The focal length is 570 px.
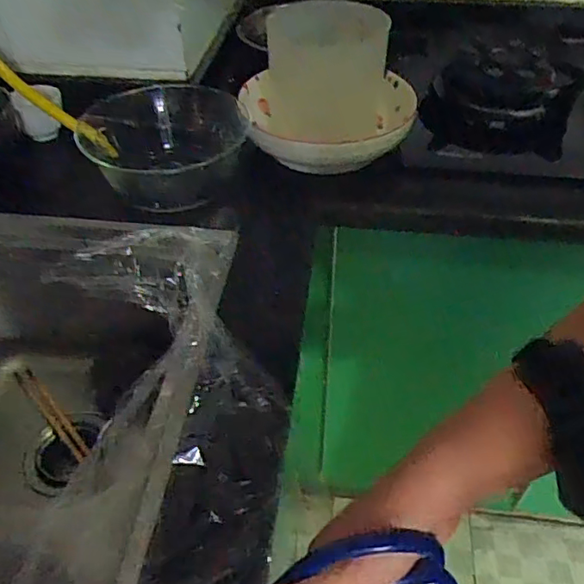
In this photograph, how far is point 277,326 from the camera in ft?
2.59

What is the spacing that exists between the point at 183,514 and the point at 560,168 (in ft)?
3.12

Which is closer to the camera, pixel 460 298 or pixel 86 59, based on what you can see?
pixel 460 298

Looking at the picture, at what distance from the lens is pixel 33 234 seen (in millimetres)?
648

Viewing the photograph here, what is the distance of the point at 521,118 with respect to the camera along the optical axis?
822 mm

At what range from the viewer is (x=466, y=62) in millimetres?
850

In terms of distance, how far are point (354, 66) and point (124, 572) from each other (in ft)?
2.15

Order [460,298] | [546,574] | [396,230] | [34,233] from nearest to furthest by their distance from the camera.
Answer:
[34,233] < [396,230] < [460,298] < [546,574]

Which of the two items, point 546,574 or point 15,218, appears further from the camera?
point 546,574

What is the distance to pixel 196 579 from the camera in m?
0.38

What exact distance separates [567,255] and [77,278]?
1.882 ft

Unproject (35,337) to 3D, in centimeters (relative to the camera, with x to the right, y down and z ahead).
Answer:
(-32.8, 5.8, 72.9)

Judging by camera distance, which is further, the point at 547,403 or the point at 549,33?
the point at 549,33

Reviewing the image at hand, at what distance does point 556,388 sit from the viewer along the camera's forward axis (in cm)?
31.6

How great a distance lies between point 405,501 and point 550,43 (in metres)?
0.97

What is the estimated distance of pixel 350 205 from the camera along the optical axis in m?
0.72

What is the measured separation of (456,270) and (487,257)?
4.4cm

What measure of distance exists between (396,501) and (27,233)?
1.720 feet

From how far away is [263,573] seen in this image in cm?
39.0

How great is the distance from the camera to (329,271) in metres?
0.76

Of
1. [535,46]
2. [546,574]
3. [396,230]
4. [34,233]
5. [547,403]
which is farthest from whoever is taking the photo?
[546,574]

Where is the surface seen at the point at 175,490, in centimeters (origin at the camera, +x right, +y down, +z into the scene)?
(-8.4, 14.3, 41.2)

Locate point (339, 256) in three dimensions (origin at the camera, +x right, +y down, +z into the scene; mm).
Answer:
(62, -46, 739)
